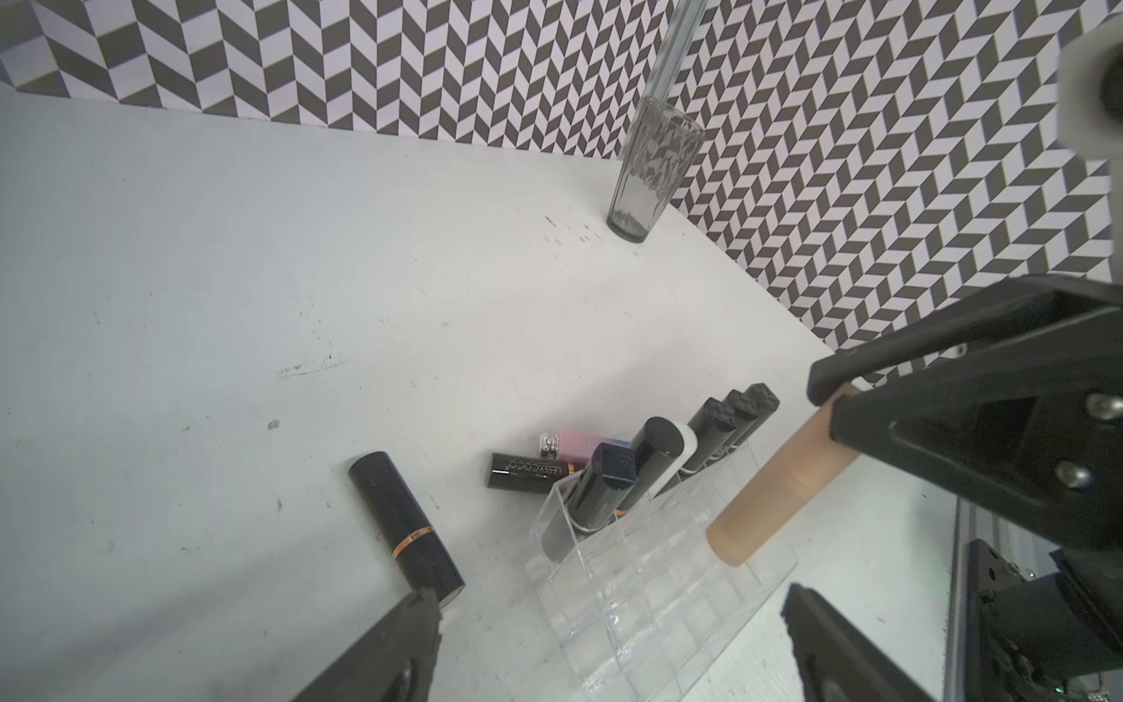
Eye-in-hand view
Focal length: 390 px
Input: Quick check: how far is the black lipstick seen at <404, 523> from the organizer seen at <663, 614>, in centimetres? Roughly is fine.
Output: approximately 15 cm
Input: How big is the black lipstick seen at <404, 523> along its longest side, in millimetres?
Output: approximately 85 mm
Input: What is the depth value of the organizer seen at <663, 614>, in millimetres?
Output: approximately 234 mm
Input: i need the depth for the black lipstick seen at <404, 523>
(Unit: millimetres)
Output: approximately 196 mm
